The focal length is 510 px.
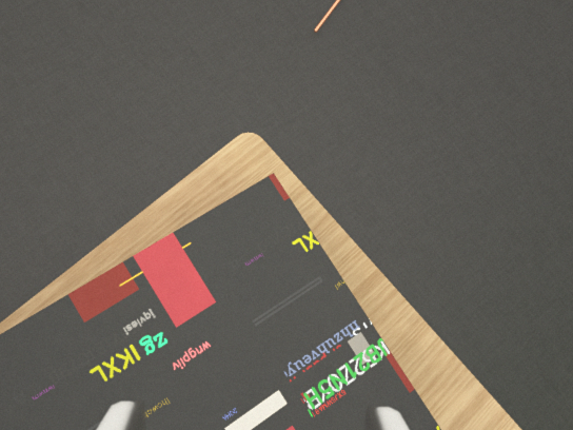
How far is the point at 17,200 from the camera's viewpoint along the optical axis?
32.6cm

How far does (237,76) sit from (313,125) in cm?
6.6

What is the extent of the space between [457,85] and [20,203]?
33.1 centimetres

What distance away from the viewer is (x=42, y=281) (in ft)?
1.04

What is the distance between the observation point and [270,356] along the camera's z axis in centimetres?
28.6

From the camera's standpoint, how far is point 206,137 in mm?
360

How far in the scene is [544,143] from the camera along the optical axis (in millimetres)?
411

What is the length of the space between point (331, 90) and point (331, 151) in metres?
0.05

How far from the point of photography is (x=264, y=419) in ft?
0.91

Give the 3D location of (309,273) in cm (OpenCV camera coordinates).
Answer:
(1.3, 3.4, 30.0)

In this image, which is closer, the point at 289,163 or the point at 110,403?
the point at 110,403

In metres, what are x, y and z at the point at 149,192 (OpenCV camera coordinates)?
(-0.094, -0.015, 0.344)

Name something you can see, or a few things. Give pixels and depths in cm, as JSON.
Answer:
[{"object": "box", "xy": [199, 356], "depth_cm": 27.8}, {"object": "hex key", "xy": [335, 3], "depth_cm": 40.0}]

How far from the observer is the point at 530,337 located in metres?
0.37

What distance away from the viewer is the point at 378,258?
36.5 cm

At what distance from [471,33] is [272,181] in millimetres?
230
